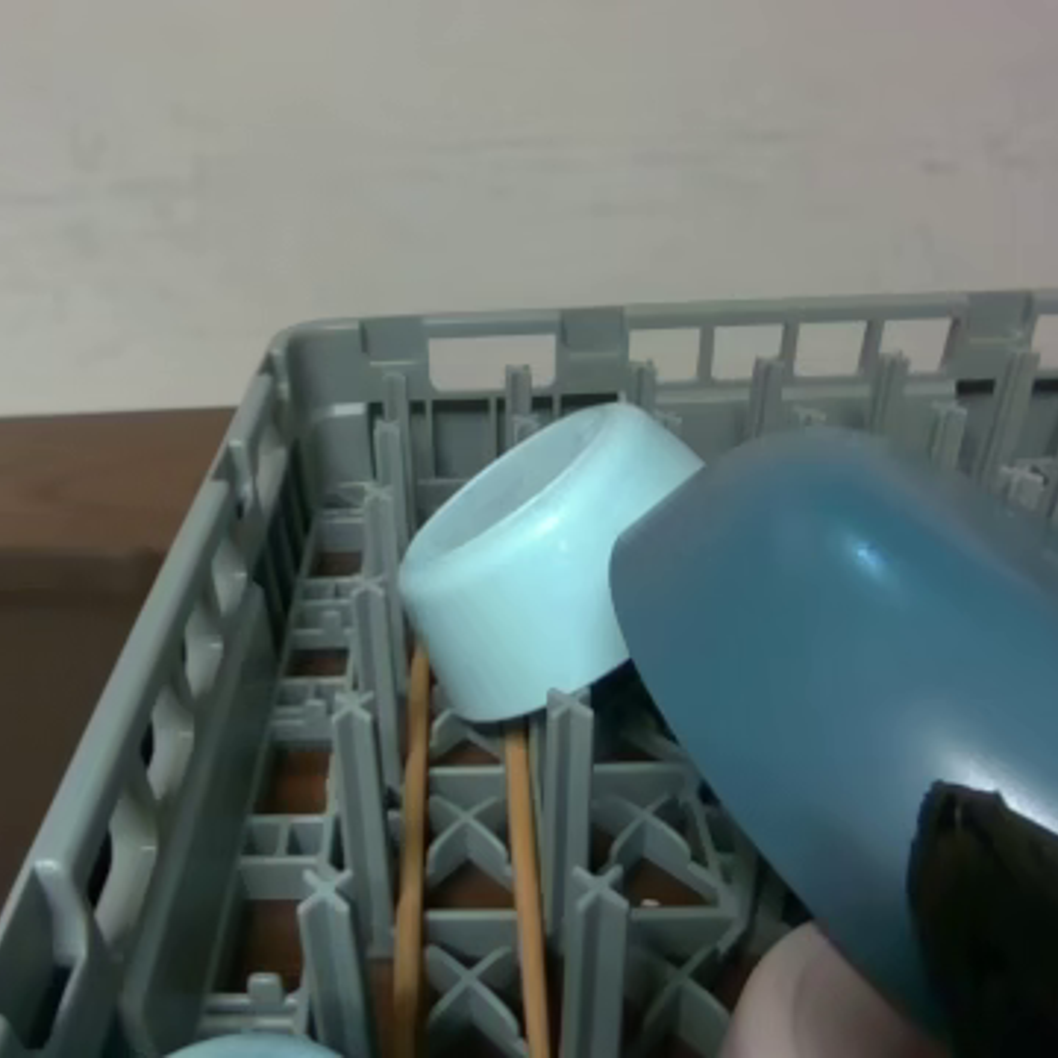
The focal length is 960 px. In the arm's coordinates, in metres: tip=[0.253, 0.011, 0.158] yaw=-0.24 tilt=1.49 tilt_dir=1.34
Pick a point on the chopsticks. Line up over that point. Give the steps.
Chopsticks: at (407, 853)
Where the gripper would land: below the picture
Error right in the picture ≈ -0.017 m
Error up in the picture ≈ 0.133 m
Picture right, in the arm's axes = (cos(yaw), sin(yaw)) = (cos(-0.24), sin(-0.24)) = (0.971, -0.238)
Picture up, in the arm's axes = (-sin(yaw), cos(yaw)) = (0.238, 0.971)
Move = error right × picture right + error up × picture up = -0.017 × (0.971, -0.238) + 0.133 × (0.238, 0.971) = (0.015, 0.133) m
New position = tip + move = (0.253, 0.011) + (0.015, 0.133) = (0.268, 0.144) m
Distance to move = √(0.015² + 0.133²) = 0.134 m
Already lined up (within 0.02 m)? 0.134 ≥ 0.02, so no
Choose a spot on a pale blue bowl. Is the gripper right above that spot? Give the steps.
Pale blue bowl: at (536, 574)
Where the gripper would land: below the picture
Error right in the picture ≈ 0.025 m
Error up in the picture ≈ 0.158 m
Picture right, in the arm's axes = (cos(yaw), sin(yaw)) = (cos(-0.24), sin(-0.24)) = (0.971, -0.238)
Picture up, in the arm's axes = (-sin(yaw), cos(yaw)) = (0.238, 0.971)
Move = error right × picture right + error up × picture up = 0.025 × (0.971, -0.238) + 0.158 × (0.238, 0.971) = (0.062, 0.147) m
New position = tip + move = (0.253, 0.011) + (0.062, 0.147) = (0.315, 0.158) m
Distance to move = √(0.062² + 0.147²) = 0.160 m
Lined up (within 0.02 m)? 0.160 ≥ 0.02, so no
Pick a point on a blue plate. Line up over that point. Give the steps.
Blue plate: at (900, 677)
Where the gripper would land: below the picture
Error right in the picture ≈ 0.072 m
Error up in the picture ≈ 0.052 m
Picture right, in the arm's axes = (cos(yaw), sin(yaw)) = (cos(-0.24), sin(-0.24)) = (0.971, -0.238)
Picture up, in the arm's axes = (-sin(yaw), cos(yaw)) = (0.238, 0.971)
Move = error right × picture right + error up × picture up = 0.072 × (0.971, -0.238) + 0.052 × (0.238, 0.971) = (0.082, 0.033) m
New position = tip + move = (0.253, 0.011) + (0.082, 0.033) = (0.335, 0.044) m
Distance to move = √(0.082² + 0.033²) = 0.088 m
Already lined up (within 0.02 m)? 0.088 ≥ 0.02, so no
